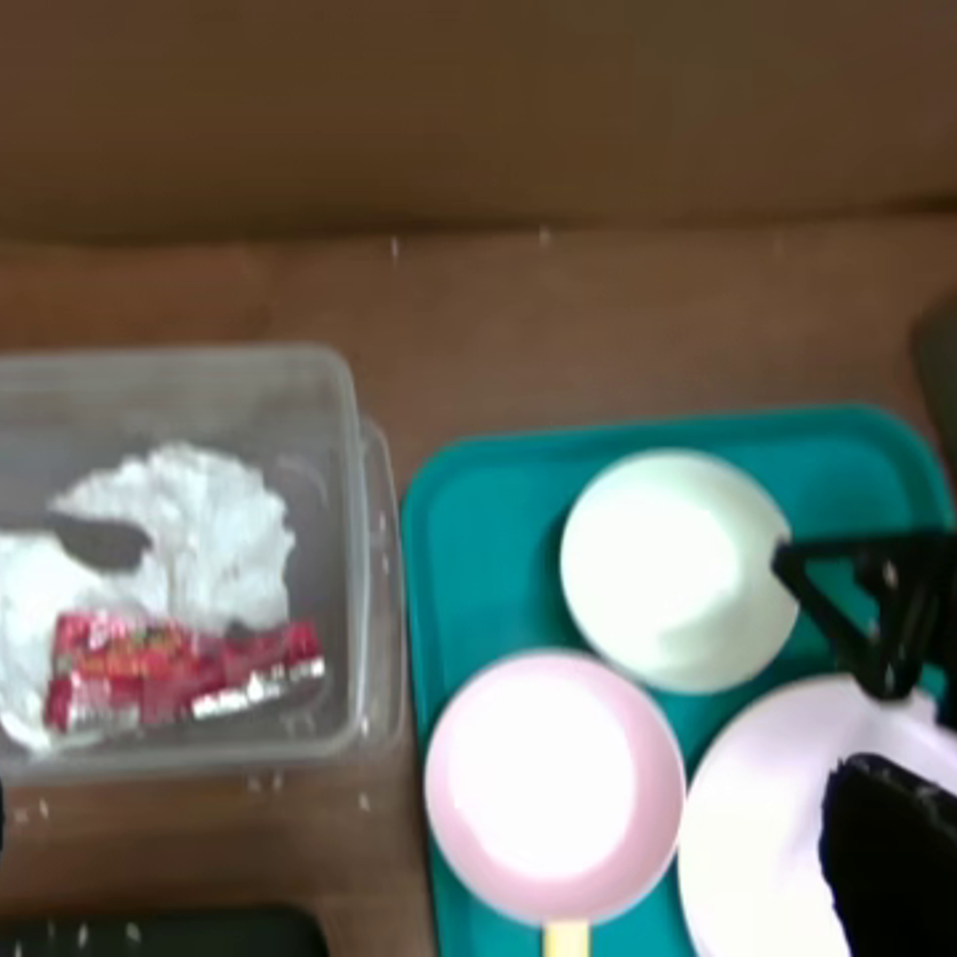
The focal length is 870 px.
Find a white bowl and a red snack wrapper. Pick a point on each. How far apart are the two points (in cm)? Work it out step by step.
White bowl: pixel (681, 602), depth ≈ 46.7 cm
Red snack wrapper: pixel (142, 673), depth ≈ 42.7 cm
Offset in the image plane ≈ 28.1 cm
Depth offset = 46.7 - 42.7 = 4.0 cm
Distance = √(offset in the image plane² + depth offset²) = √(28.1² + 4.0²) = 28.4 cm
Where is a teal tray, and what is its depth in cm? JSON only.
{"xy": [851, 477], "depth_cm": 49.7}
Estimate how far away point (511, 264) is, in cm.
54.5
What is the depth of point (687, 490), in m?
0.46
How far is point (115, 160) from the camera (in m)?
0.48
